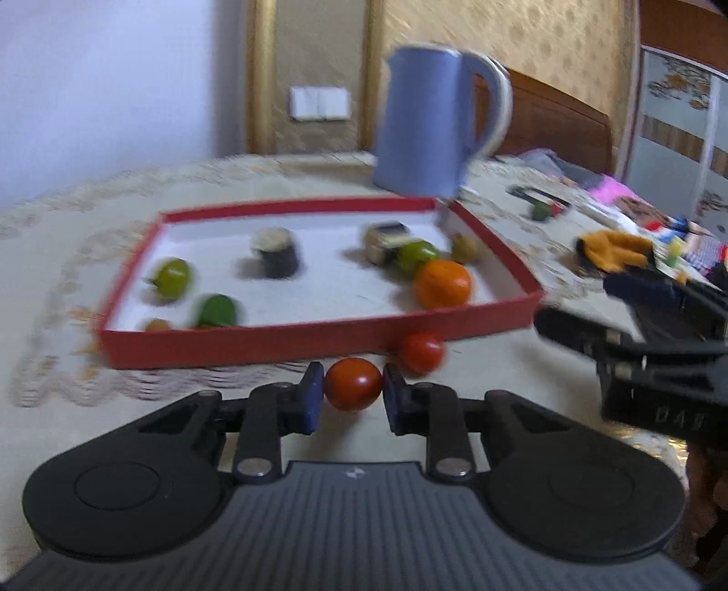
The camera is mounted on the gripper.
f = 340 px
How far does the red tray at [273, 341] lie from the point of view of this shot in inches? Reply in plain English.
That's 7.3 in.

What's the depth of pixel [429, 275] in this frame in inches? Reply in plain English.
Depth: 9.4 in.

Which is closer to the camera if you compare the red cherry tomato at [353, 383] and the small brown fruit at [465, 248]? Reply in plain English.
Going with the red cherry tomato.

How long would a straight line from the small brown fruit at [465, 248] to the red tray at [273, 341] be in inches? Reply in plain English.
Roughly 7.8 in in a straight line.

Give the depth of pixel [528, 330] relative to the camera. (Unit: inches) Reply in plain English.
I'd estimate 9.3 in.

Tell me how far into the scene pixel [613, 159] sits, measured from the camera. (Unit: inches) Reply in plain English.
It's 72.8 in away.

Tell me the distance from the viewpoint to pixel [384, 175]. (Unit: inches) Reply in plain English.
Around 19.1 in.

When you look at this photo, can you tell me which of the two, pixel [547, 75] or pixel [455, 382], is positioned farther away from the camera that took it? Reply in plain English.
Farther: pixel [547, 75]

